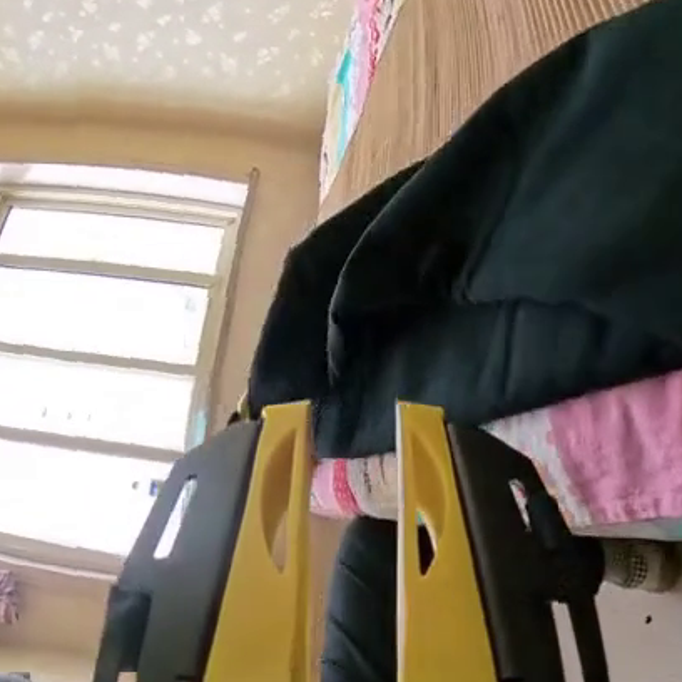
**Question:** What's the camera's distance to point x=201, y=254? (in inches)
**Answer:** 107.4

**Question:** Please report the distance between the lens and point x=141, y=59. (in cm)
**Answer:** 217.2

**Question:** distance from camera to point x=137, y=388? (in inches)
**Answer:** 95.6

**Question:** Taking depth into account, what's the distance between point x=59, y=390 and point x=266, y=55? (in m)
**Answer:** 2.110

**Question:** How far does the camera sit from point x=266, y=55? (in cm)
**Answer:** 219.0

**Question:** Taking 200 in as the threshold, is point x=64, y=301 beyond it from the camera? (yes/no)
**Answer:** No

